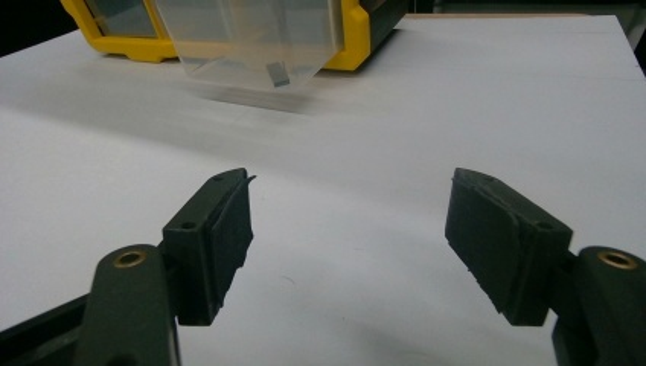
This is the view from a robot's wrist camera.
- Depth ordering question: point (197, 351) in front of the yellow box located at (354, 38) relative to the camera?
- yes
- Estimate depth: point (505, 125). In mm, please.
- Somewhere near 222 mm.
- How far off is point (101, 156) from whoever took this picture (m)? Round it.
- Around 0.25 m.
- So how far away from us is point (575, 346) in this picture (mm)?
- Roughly 65 mm from the viewpoint.
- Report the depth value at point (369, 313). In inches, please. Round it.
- Somewhere near 5 in.
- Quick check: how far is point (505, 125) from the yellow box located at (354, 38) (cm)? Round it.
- Roughly 14 cm in a straight line.
